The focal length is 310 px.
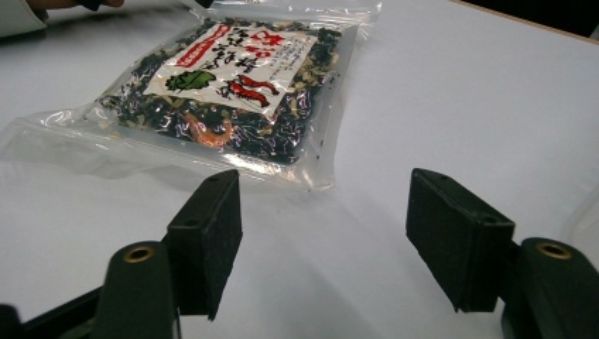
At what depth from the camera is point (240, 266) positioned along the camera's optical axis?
0.14 meters

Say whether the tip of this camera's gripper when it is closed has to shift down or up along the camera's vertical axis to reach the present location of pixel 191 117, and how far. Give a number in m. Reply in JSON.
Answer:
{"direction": "up", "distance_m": 0.040}

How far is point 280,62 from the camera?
235mm

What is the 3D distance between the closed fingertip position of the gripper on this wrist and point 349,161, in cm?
8.3

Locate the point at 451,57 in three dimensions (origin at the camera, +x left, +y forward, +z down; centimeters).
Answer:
(-14.3, 28.7, -10.5)

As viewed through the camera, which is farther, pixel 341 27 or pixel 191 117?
pixel 341 27

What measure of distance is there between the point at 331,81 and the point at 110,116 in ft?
0.52

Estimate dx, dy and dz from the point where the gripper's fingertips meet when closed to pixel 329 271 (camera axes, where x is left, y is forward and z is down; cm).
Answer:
(-0.5, 3.0, 4.1)

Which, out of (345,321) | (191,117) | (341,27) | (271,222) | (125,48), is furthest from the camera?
(341,27)

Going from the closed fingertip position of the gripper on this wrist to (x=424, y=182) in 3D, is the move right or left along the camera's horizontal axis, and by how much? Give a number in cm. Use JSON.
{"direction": "right", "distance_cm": 2.9}

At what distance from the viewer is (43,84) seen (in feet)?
0.80

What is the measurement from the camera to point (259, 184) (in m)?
0.18

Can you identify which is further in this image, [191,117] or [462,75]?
[462,75]

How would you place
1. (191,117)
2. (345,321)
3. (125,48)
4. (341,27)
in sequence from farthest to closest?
(341,27)
(125,48)
(191,117)
(345,321)

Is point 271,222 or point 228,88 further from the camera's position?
point 228,88

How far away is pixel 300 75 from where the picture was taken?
0.23 metres

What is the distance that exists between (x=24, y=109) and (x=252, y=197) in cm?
19.0

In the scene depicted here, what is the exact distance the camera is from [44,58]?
27.2cm

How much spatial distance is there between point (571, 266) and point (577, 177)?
0.558ft

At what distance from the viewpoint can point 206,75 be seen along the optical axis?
223mm

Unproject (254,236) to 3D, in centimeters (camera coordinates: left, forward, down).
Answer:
(2.2, 15.5, 3.4)

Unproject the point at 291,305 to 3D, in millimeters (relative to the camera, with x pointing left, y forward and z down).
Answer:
(3, 131, 59)

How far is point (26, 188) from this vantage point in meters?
0.17

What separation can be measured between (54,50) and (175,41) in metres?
0.12

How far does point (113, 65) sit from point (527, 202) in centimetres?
32.5

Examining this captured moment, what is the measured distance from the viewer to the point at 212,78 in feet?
0.72

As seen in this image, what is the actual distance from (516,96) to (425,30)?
13.1 centimetres
